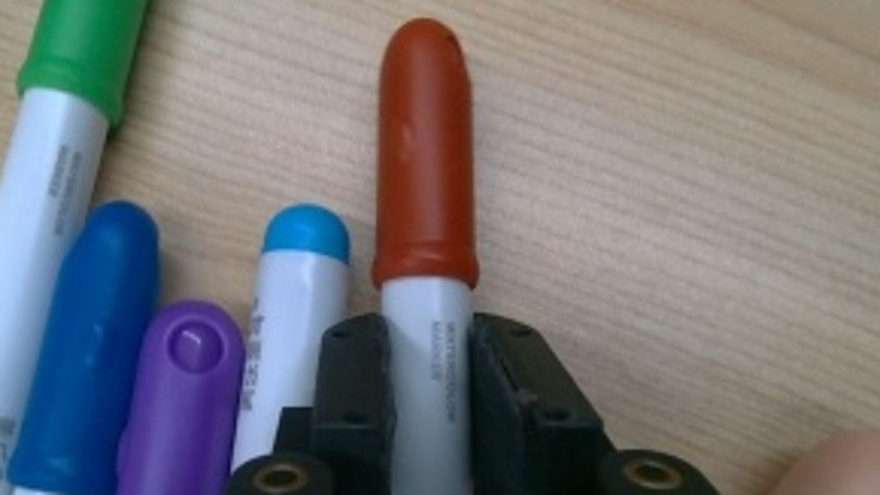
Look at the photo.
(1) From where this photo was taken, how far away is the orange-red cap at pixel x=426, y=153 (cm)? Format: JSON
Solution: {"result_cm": 9}
